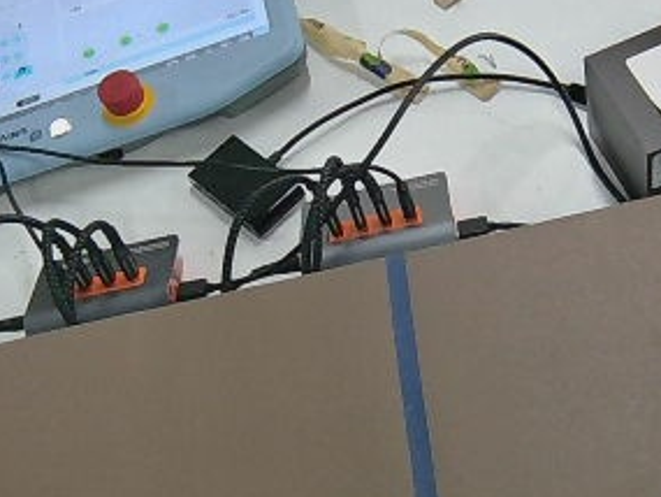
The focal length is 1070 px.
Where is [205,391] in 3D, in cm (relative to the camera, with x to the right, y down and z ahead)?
(-6.0, 6.9, 51.7)

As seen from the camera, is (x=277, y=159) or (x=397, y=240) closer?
(x=397, y=240)

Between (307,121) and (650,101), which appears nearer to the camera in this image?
(650,101)

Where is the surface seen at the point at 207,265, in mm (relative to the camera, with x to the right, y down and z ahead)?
(-77, 11, 685)

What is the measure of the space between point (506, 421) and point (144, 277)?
10.72 inches

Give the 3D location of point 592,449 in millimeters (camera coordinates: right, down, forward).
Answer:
(113, 86, 453)

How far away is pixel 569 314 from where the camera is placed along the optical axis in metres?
0.49

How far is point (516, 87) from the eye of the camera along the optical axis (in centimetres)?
70.1

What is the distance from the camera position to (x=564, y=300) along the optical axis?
494 millimetres

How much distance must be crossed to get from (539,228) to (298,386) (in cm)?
13.9

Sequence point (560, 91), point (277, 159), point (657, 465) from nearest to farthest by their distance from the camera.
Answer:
point (657, 465) → point (560, 91) → point (277, 159)

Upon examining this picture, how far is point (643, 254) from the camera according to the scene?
49.6 centimetres

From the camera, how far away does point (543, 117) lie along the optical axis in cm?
68.2

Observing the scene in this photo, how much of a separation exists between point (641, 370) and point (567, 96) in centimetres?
24.3

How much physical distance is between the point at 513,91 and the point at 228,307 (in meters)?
0.27

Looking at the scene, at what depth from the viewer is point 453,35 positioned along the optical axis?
0.74 metres

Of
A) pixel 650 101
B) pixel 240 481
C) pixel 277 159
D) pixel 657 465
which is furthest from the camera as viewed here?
pixel 277 159

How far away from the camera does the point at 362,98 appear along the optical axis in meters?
0.72

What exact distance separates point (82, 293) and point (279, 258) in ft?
0.41

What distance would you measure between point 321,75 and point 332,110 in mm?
33

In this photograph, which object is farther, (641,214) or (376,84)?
(376,84)

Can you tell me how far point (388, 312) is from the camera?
0.51 m

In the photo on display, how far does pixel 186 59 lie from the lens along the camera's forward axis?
0.75 m
